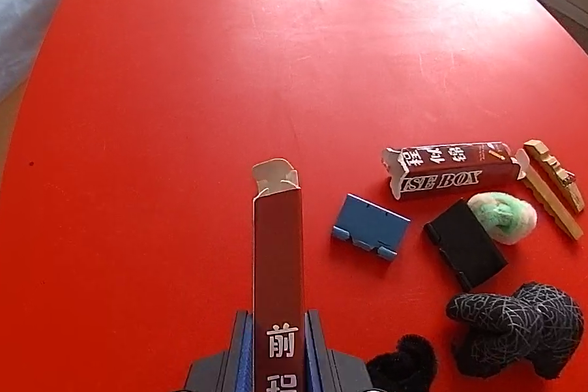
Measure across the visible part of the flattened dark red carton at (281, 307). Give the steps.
Actual size ≈ 1.5 cm
Edges: (251, 307), (304, 307)
Apparent size = 304 - 251 = 53 px
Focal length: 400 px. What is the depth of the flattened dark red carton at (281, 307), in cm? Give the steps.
Depth = focal length × actual size / apparent size = 400 × 1.5 / 53 = 11.3 cm
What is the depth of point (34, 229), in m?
0.178
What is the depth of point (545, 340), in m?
0.134
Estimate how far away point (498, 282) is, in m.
0.180
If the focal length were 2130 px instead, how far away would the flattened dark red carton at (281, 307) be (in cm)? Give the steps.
Depth = focal length × actual size / apparent size = 2130 × 1.5 / 53 = 60.3 cm
